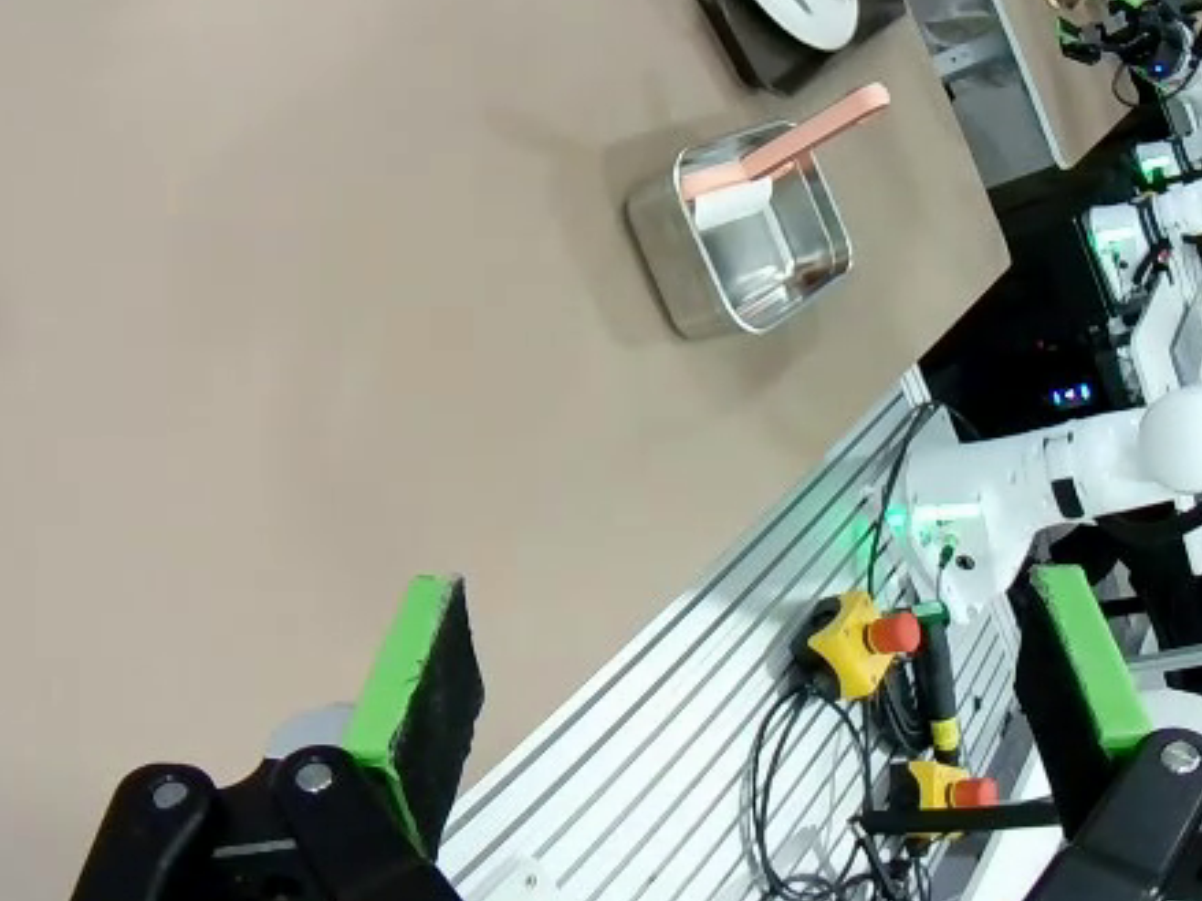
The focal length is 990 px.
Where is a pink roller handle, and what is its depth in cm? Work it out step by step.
Location: (861, 102)
Opposite edges: (686, 196), (887, 96)
Apparent span = √((887 - 686)² + (196 - 96)²) = 225 px
True span ≈ 14.2 cm
Depth = focal length · true span / apparent span = 990 · 14.2 / 225 = 62.5 cm
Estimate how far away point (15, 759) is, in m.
0.28
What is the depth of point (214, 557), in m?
0.37
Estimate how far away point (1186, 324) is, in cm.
250.7
